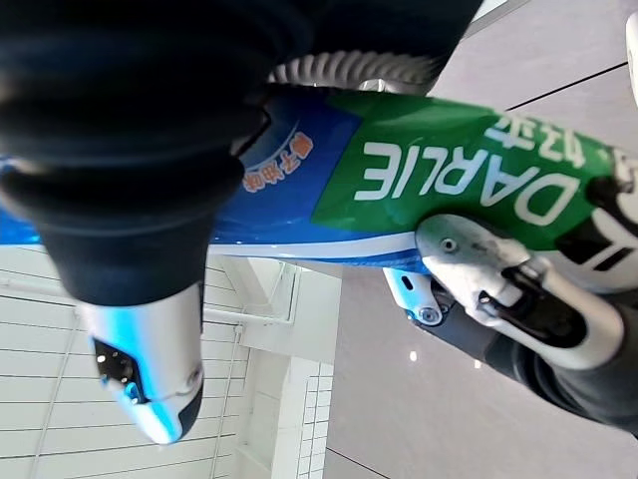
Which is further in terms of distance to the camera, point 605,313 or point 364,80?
point 364,80

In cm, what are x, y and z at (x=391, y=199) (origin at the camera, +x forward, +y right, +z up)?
(7.3, 2.0, 1.2)

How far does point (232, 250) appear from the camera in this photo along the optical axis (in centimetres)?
11.0

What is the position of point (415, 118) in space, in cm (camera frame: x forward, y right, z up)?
(6.9, 2.4, 2.9)

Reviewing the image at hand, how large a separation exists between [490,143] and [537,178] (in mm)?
14

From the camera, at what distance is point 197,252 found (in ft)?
0.227

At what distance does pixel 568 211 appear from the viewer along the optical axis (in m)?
0.072

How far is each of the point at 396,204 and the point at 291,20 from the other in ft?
0.141

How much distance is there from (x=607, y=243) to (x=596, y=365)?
29mm

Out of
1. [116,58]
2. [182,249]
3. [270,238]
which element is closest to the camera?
[116,58]

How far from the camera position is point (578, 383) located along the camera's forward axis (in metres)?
0.069

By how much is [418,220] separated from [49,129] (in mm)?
72

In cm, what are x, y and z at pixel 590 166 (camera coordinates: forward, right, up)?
(6.9, 6.3, 1.9)

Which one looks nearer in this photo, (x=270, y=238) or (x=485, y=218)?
(x=485, y=218)

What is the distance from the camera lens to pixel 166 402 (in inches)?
3.18

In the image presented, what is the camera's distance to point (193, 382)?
8.4cm

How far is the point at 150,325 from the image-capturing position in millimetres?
77

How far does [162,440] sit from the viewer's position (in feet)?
0.297

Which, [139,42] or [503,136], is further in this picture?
[503,136]

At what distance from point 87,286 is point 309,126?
6.1cm

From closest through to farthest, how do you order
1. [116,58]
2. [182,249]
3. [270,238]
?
[116,58] < [182,249] < [270,238]

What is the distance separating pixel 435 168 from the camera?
0.070 m
